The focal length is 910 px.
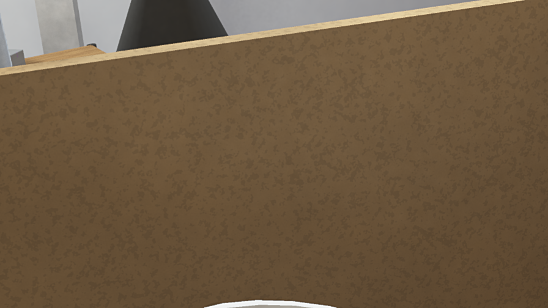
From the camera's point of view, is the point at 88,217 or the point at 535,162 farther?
the point at 535,162

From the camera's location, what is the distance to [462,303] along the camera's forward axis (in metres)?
0.488

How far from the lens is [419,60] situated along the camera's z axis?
1.412 feet

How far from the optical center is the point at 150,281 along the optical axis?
0.430 meters

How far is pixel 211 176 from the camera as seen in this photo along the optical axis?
1.381 feet

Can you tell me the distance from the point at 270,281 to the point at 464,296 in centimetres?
11.1

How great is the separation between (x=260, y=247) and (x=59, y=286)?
3.80 inches

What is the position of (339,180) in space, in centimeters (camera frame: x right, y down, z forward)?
(3.2, 1.3, 44.1)

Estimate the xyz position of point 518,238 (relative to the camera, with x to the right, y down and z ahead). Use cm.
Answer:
(13.0, 4.5, 48.4)

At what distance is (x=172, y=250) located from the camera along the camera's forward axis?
0.428 metres

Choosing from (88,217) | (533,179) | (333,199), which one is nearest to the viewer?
(88,217)

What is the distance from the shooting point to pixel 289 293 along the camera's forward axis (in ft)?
1.491

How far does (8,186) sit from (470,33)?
0.224 metres

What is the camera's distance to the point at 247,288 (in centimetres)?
44.7

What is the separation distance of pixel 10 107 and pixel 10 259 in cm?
7.1

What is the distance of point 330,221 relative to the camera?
1.467ft

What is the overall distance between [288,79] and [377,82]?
0.044 meters

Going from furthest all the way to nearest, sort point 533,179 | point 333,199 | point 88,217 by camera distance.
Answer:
point 533,179, point 333,199, point 88,217

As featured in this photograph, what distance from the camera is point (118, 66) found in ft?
1.282

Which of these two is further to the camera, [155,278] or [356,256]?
[356,256]

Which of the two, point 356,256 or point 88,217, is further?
point 356,256

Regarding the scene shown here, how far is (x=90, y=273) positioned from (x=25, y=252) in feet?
0.102

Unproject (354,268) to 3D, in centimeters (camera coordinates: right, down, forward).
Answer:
(4.1, 5.8, 46.1)
